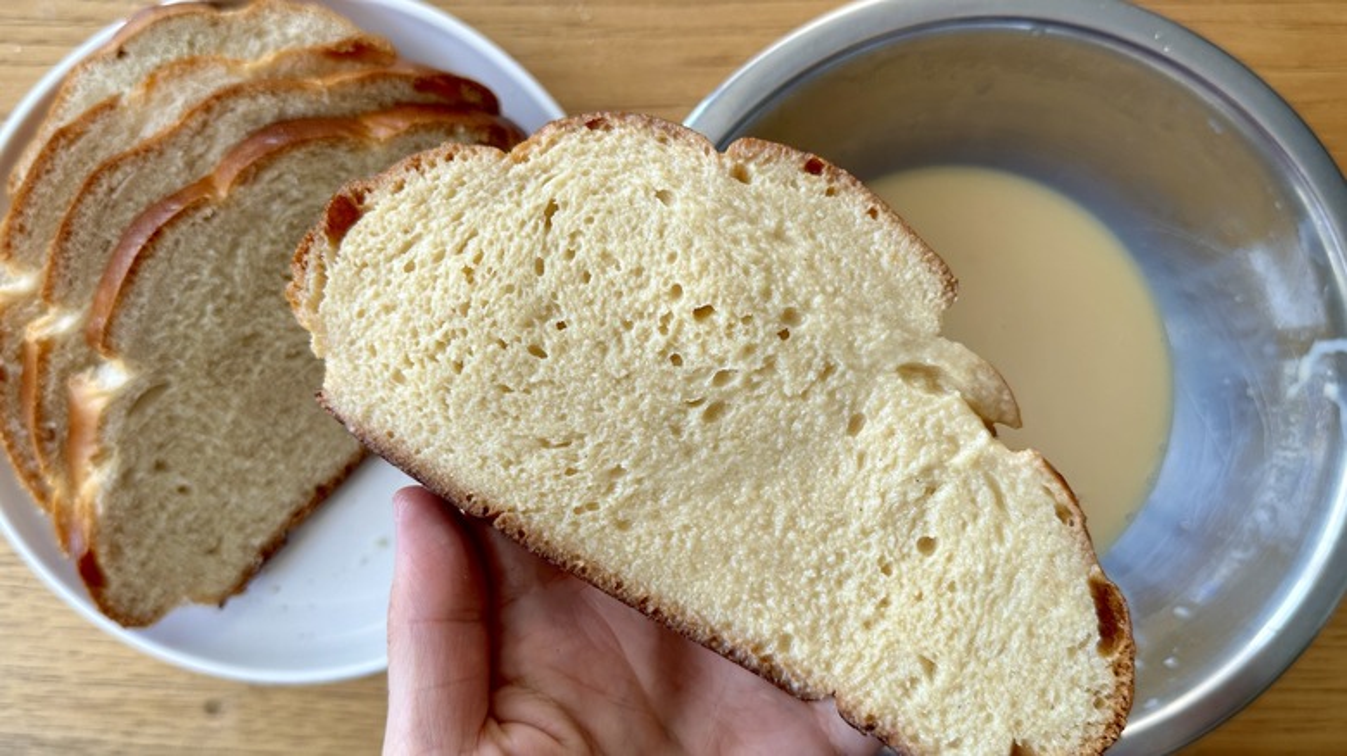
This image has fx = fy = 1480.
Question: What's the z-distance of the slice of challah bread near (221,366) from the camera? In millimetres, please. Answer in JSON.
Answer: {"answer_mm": 348}

